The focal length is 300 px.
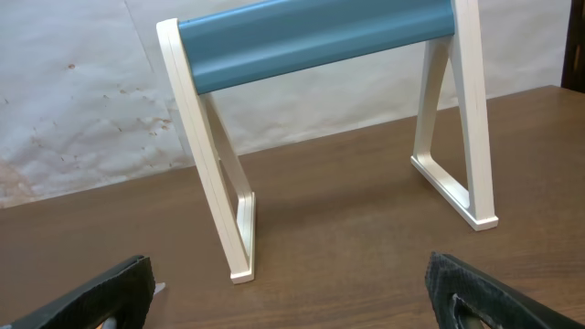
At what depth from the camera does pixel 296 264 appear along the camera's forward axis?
36.1 cm

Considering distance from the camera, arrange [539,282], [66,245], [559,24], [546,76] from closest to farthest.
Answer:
1. [539,282]
2. [66,245]
3. [559,24]
4. [546,76]

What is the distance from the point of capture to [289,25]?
0.29 metres

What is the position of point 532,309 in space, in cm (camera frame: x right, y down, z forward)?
(5.2, 3.1, 6.4)

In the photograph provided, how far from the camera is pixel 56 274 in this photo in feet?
1.44

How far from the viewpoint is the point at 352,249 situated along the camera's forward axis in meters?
0.36

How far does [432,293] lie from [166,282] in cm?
36.6

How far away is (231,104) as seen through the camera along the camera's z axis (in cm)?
61.6

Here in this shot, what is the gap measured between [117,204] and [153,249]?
205mm

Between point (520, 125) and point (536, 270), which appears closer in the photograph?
point (536, 270)

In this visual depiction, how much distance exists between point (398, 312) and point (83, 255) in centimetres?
46.6

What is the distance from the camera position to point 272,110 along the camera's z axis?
24.66 inches

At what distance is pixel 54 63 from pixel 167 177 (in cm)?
29.4

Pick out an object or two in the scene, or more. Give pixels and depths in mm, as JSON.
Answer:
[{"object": "stand", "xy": [311, 37], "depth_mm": 291}]

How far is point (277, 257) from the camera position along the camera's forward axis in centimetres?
37.8

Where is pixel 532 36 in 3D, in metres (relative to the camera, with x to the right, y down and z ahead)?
(0.483, -0.261, 0.595)

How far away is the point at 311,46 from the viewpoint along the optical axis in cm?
29.2
